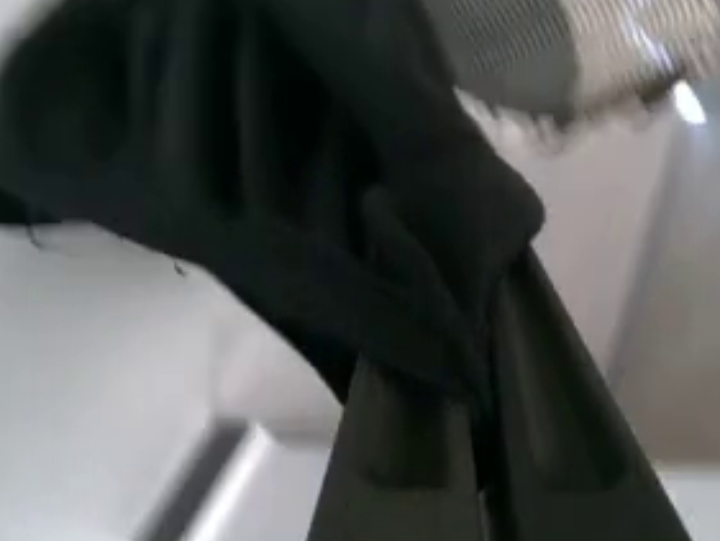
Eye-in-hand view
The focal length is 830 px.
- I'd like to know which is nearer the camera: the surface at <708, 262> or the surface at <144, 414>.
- the surface at <144, 414>
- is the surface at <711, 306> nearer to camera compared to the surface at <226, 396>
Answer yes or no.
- no
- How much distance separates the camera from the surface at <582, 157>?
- 1.36 metres
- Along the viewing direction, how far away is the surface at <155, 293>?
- 0.87 metres
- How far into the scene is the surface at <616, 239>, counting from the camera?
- 1.42 metres
